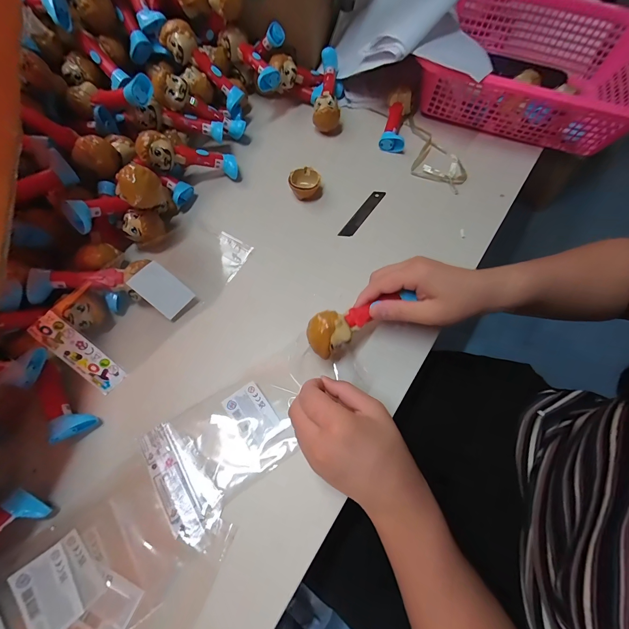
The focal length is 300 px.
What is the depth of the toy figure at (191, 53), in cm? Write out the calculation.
Edge pixels: (166, 23), (238, 112)
Real span: about 16.7 cm
Span in pixels = sqrt((238 - 166)^2 + (112 - 23)^2) = 114 px
Distance from the camera = focal length * real span / span in pixels = 300 * 16.7 / 114 = 43.9 cm
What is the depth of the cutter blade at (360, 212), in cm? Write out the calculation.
Edge pixels: (380, 191), (343, 236)
Real span: about 8.2 cm
Span in pixels = sqrt((380 - 343)^2 + (236 - 191)^2) = 58 px
Distance from the camera = focal length * real span / span in pixels = 300 * 8.2 / 58 = 42.4 cm
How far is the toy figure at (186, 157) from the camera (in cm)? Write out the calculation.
Edge pixels: (135, 144), (240, 177)
Real span: about 14.9 cm
Span in pixels = sqrt((240 - 135)^2 + (177 - 144)^2) = 110 px
Distance from the camera = focal length * real span / span in pixels = 300 * 14.9 / 110 = 40.6 cm
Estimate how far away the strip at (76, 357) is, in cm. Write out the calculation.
Edge pixels: (37, 320), (118, 385)
Real span: about 10.8 cm
Span in pixels = sqrt((118 - 37)^2 + (385 - 320)^2) = 104 px
Distance from the camera = focal length * real span / span in pixels = 300 * 10.8 / 104 = 31.2 cm
